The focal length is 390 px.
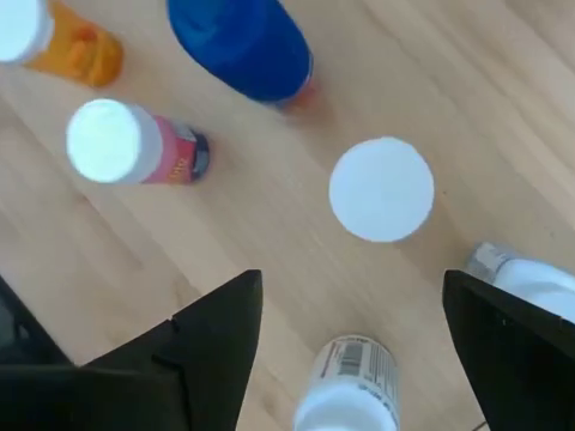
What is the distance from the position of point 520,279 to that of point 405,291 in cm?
8.1

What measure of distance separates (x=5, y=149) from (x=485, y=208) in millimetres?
511

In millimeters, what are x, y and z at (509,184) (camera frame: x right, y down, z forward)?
(127, -17, 212)

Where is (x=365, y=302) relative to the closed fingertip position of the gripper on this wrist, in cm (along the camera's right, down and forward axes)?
(2.9, 3.4, 12.7)

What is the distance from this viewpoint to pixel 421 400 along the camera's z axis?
0.230 m

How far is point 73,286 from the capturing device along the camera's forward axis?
0.461 metres

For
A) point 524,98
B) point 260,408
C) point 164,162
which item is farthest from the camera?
point 260,408

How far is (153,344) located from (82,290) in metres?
0.450

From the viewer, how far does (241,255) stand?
253mm

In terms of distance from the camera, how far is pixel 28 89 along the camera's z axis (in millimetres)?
458

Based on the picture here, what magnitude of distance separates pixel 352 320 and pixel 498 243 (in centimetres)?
9.8

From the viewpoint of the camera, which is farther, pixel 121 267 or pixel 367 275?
pixel 121 267

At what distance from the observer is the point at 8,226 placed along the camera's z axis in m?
0.476

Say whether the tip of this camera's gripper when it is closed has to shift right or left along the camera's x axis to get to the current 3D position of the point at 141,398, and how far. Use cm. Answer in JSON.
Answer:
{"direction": "left", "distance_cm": 3.7}

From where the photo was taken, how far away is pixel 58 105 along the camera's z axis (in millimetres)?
451

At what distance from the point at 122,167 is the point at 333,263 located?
0.420ft

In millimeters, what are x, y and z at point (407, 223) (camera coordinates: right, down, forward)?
(52, 3, 165)

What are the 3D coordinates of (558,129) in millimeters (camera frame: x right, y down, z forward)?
(246, -78, 333)

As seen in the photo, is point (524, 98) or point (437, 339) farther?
point (524, 98)

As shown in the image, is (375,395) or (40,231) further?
(40,231)

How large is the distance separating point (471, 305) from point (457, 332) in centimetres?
1.1

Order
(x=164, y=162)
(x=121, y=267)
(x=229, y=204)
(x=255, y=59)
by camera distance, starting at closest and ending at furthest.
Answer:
1. (x=255, y=59)
2. (x=164, y=162)
3. (x=229, y=204)
4. (x=121, y=267)

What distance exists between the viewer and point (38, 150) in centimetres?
46.0

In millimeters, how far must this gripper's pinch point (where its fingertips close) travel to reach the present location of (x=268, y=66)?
98

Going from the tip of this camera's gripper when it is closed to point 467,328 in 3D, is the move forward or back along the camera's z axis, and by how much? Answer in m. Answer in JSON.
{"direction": "back", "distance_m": 0.019}

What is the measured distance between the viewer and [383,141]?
166mm

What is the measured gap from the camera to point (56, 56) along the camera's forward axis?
21.9 cm
